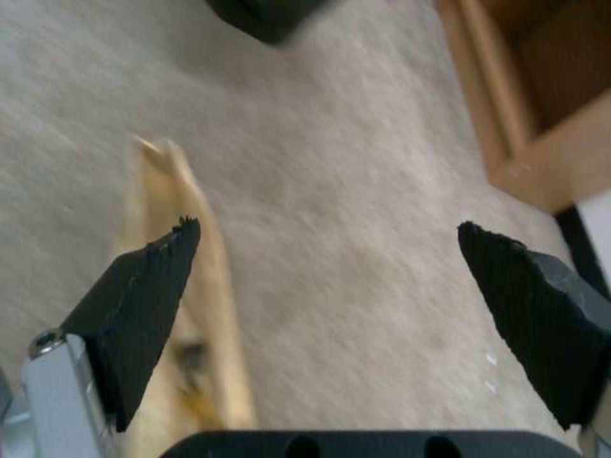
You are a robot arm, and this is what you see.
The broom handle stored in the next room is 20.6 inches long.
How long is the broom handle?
The broom handle is 20.6 inches long.
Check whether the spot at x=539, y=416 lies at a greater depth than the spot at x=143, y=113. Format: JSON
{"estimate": true}
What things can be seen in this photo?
Two dark gripper fingers, a tan open item, a brown box-like object, a dark object, the floor
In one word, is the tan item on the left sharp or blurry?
Blurry
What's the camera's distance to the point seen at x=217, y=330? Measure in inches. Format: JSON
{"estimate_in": 7.9}
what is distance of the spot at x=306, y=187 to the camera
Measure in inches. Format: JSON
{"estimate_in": 13.3}
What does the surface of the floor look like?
Mottled beige-grey, like carpet
